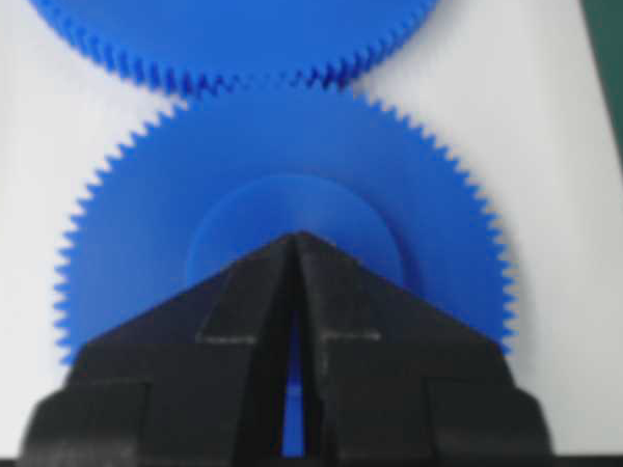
Operator: The spot at (350, 424) further away than the large gear at (232, 21)? (Y/N)
Robot: N
Operator: Camera-to-spot at (415, 409) range? Measure in mm. Leave out the unit.
Robot: 69
Operator: What's the depth of the spot at (149, 169) in this frame? Measure in mm. Leave out the unit.
Robot: 181
